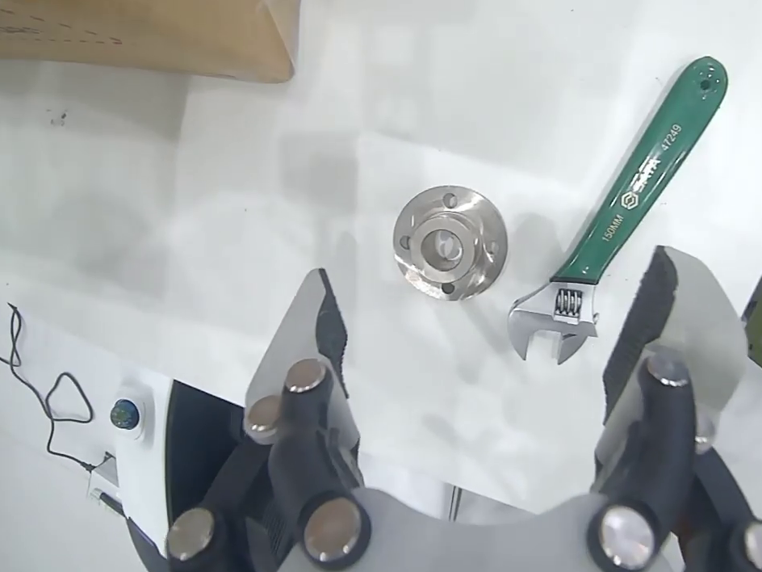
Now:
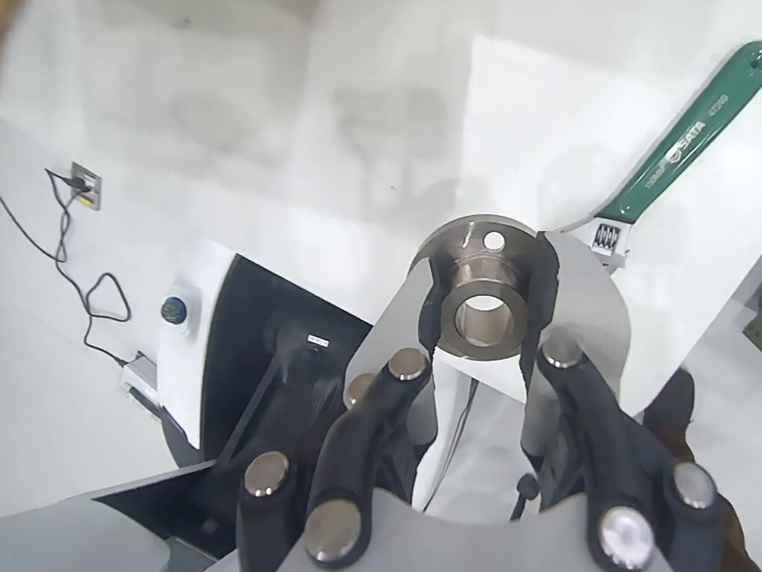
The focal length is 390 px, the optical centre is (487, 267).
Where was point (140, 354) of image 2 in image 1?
[108, 455]
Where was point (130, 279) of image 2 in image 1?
[87, 377]
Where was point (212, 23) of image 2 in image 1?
[89, 116]
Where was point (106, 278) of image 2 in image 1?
[64, 378]
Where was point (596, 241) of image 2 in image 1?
[558, 308]
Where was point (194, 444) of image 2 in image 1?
[167, 557]
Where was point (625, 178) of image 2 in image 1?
[579, 232]
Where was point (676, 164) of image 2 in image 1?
[634, 209]
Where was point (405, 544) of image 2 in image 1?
on the gripper
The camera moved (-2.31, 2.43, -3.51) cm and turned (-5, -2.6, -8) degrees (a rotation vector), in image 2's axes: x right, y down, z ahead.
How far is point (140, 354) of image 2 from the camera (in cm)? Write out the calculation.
In image 1: (108, 455)
Lens distortion: too large to triangulate
Depth ~ 118.9 cm
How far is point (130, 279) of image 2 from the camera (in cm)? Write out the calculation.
In image 1: (87, 377)
Lens distortion: too large to triangulate
Depth ~ 111.0 cm
